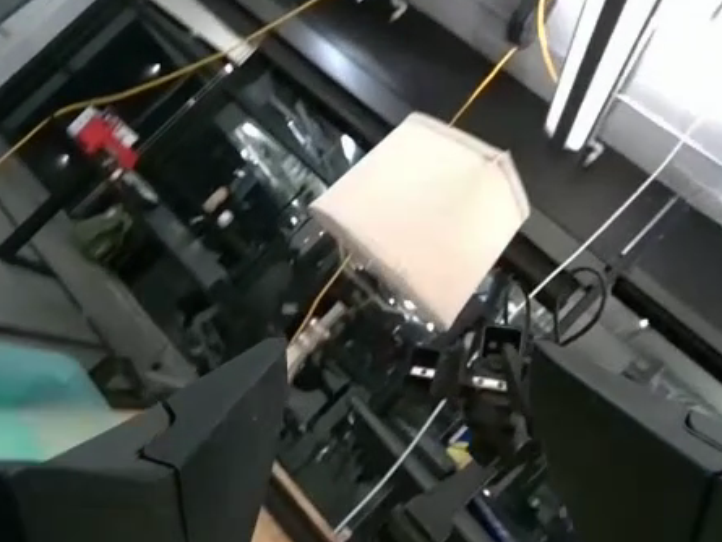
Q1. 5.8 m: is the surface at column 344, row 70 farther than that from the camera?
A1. no

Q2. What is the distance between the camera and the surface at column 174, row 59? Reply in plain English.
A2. 3.79 m.

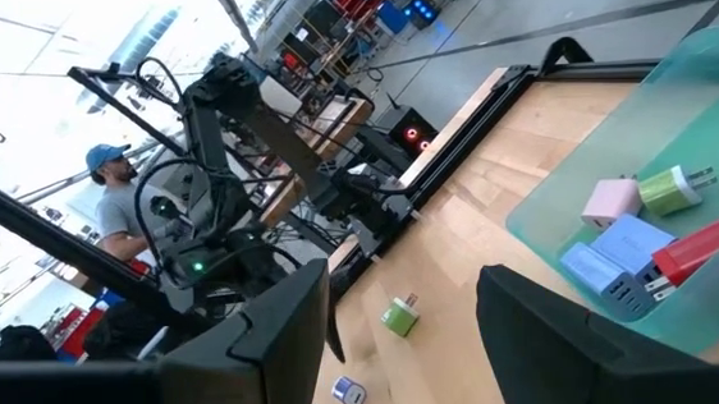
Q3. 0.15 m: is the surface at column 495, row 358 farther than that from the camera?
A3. no

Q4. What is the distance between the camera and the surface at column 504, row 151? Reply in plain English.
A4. 0.64 m.

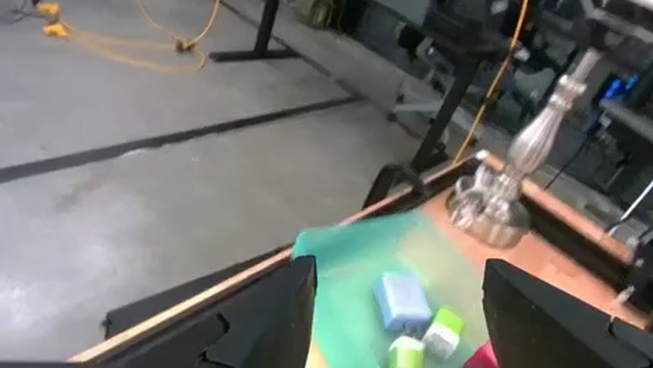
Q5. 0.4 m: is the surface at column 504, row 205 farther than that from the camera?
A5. yes

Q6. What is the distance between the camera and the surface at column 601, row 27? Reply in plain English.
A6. 0.53 m.

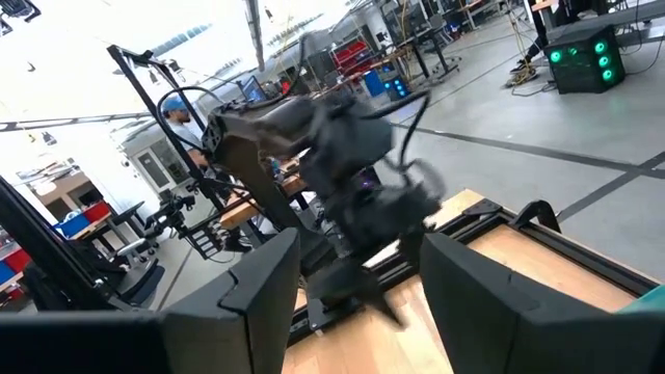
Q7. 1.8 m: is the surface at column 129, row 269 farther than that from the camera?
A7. yes

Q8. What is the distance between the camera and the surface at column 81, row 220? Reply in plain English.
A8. 4.32 m.

